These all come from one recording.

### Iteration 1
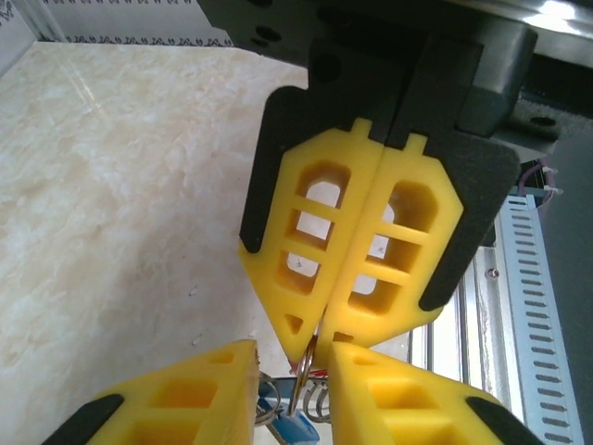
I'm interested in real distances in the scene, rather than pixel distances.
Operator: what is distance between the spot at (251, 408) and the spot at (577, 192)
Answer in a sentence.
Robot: From the spot at (251, 408) to the spot at (577, 192) it is 458 millimetres.
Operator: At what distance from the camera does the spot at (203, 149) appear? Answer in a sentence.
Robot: The camera's distance to the spot at (203, 149) comes out to 488 millimetres.
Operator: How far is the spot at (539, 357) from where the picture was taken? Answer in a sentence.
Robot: The camera sees the spot at (539, 357) at a depth of 309 millimetres.
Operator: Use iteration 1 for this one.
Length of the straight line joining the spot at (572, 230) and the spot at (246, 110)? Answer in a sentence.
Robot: A straight line from the spot at (572, 230) to the spot at (246, 110) would be 422 millimetres long.

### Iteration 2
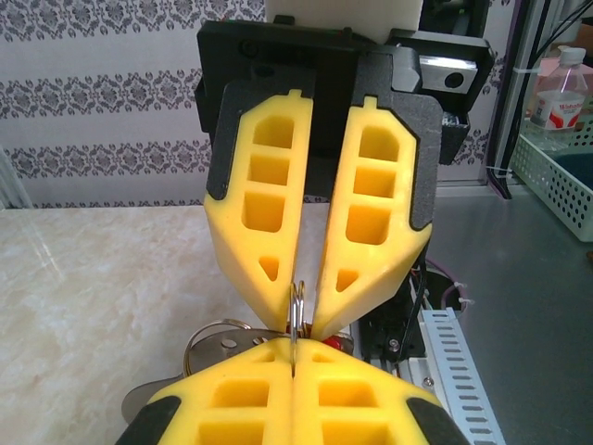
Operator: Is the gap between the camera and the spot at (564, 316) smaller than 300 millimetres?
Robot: No
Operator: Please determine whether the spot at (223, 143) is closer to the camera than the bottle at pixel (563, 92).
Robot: Yes
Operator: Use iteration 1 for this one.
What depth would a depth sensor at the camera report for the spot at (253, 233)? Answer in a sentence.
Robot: The spot at (253, 233) sits 88 millimetres from the camera.
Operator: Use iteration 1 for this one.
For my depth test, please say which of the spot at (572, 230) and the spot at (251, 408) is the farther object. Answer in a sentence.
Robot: Comparing the spot at (251, 408) and the spot at (572, 230), the more distant object is the spot at (572, 230).
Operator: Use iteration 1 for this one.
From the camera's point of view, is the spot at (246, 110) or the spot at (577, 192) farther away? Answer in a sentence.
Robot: Comparing the spot at (577, 192) with the spot at (246, 110), the object at greater depth is the spot at (246, 110).
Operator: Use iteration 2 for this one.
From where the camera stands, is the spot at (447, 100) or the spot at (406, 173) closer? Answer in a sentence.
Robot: Of the spot at (447, 100) and the spot at (406, 173), the lower depth value goes to the spot at (406, 173).
